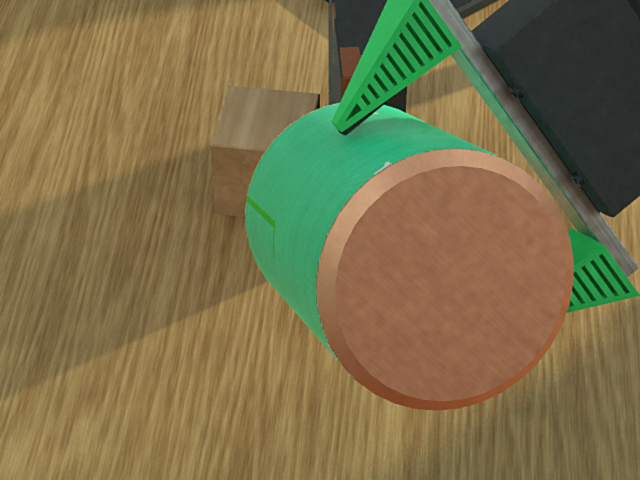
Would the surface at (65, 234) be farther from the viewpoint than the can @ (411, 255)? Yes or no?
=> Yes.
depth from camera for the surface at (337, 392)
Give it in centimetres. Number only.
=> 62
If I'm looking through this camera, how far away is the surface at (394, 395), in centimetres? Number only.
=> 44
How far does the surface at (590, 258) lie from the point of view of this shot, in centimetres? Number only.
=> 49
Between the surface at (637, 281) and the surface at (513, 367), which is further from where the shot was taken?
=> surface at (637, 281)
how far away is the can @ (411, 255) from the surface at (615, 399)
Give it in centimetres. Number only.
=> 22
